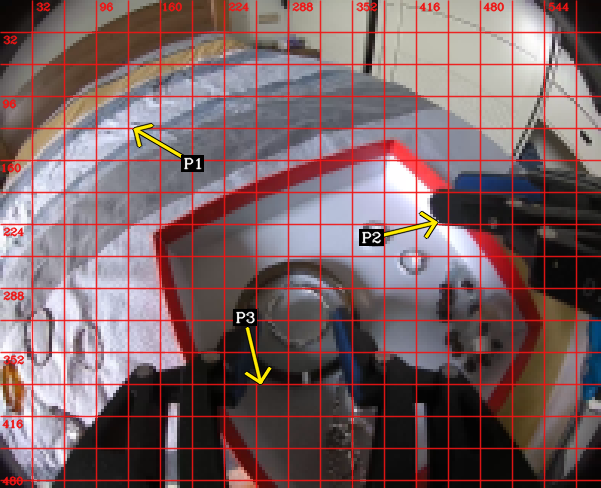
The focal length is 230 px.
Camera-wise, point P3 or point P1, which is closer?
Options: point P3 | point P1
point P3

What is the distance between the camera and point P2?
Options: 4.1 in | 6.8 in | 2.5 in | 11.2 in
6.8 in

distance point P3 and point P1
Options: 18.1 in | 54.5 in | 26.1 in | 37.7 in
18.1 in

